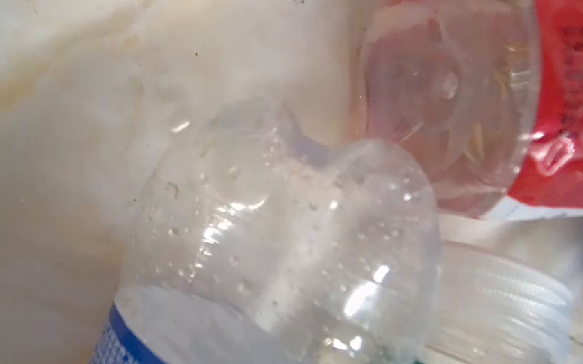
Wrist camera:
[INFO] distance from camera to the spot at pixel (415, 128) (millimeters): 116
[INFO] distance from camera to the spot at pixel (137, 337) (millimeters): 71
[INFO] distance from camera to the spot at pixel (570, 133) (millimeters): 95
[INFO] distance from camera to the spot at pixel (582, 78) (millimeters): 94
[INFO] distance from camera to the spot at pixel (111, 322) (millimeters): 76
[INFO] distance from camera to the spot at pixel (40, 244) (millimeters): 108
